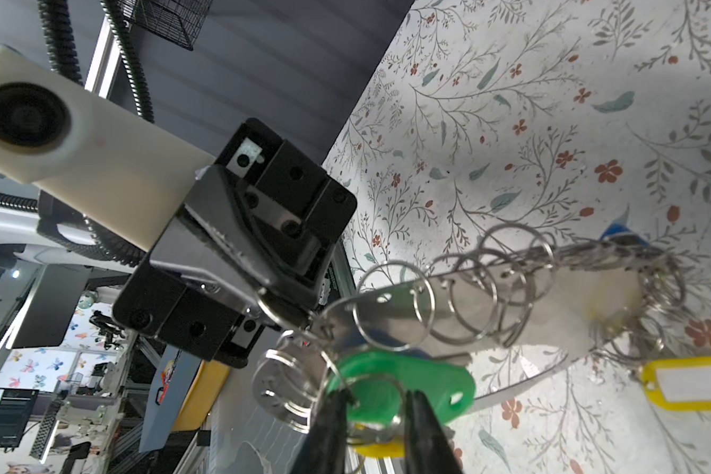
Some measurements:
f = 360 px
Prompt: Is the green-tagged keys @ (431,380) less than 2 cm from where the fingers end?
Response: no

